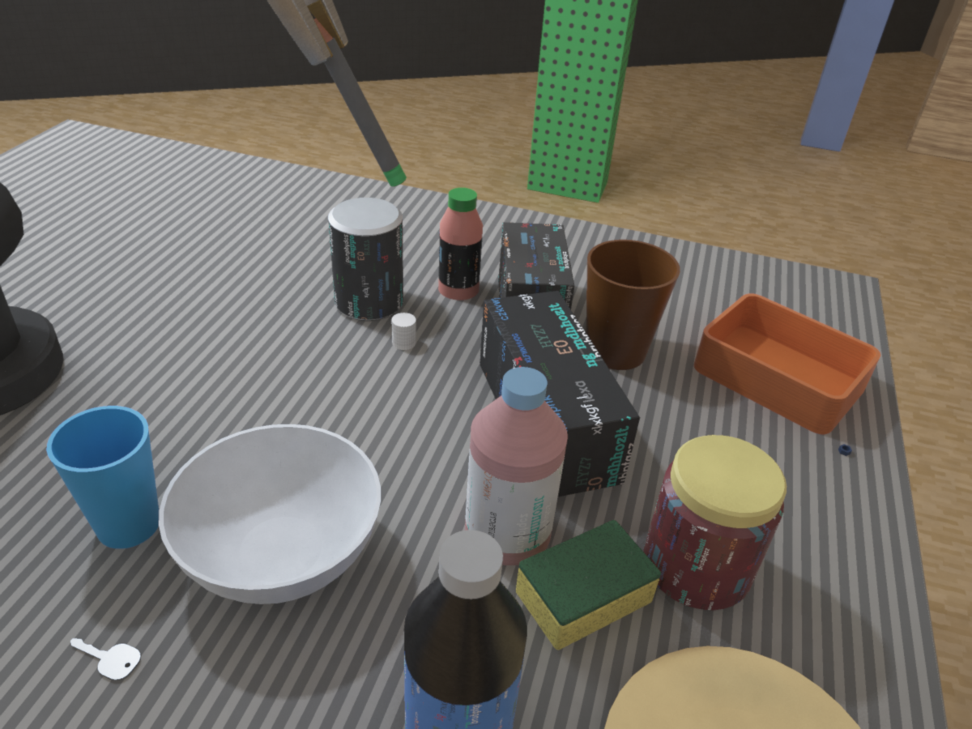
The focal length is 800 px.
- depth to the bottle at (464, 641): 38.3 cm.
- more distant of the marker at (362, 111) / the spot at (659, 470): The spot at (659, 470).
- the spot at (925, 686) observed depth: 55.2 cm.
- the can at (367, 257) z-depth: 79.1 cm.
